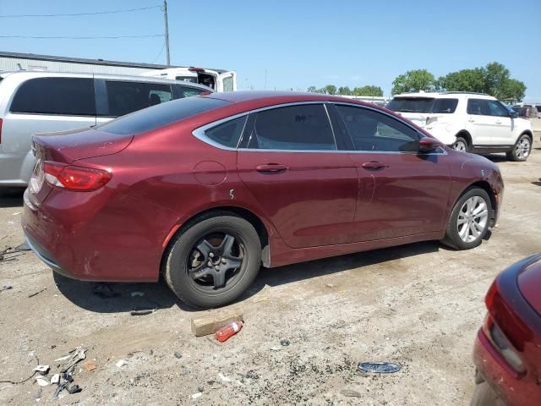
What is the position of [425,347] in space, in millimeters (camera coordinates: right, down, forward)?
(1075, 999, 3125)

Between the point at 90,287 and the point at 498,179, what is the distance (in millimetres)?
4443

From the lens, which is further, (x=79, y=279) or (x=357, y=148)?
(x=357, y=148)

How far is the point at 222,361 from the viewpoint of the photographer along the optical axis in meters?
2.87

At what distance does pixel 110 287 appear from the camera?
12.6ft

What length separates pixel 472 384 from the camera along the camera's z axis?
9.00 feet

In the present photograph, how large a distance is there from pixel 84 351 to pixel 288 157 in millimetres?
2009

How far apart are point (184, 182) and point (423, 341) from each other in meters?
2.02

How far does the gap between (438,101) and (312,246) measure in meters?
8.56

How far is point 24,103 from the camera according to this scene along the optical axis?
5918 millimetres

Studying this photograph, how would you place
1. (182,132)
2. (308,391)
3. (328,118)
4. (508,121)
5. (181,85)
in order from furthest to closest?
(508,121), (181,85), (328,118), (182,132), (308,391)

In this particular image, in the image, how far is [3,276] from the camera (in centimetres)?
401

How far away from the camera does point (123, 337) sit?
3.11 metres

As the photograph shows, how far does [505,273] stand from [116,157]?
2.39 m

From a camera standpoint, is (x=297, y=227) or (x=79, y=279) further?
(x=297, y=227)

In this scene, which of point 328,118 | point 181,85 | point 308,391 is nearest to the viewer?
point 308,391

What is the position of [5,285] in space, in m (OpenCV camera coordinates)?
(-2.25, 0.70, 3.83)

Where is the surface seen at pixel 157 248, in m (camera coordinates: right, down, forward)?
(-0.79, 0.32, 3.14)

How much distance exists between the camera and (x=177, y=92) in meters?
7.35

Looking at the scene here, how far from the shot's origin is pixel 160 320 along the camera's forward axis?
11.0 ft

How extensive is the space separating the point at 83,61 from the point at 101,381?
753 inches

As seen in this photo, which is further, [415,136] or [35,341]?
[415,136]

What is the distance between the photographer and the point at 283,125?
146 inches
